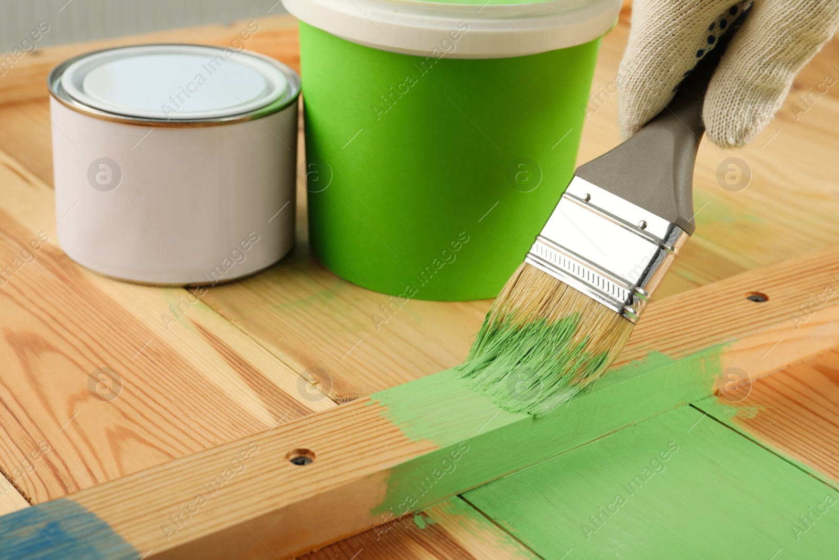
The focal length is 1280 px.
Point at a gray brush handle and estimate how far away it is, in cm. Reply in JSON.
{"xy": [662, 151], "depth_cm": 47.7}
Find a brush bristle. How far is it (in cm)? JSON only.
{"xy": [542, 344], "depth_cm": 46.8}
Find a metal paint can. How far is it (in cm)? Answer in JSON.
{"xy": [174, 163], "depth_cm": 51.9}
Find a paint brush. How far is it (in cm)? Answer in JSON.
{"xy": [595, 263], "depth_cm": 46.3}
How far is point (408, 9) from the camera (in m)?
0.50
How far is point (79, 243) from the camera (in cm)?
55.1
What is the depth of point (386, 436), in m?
0.44
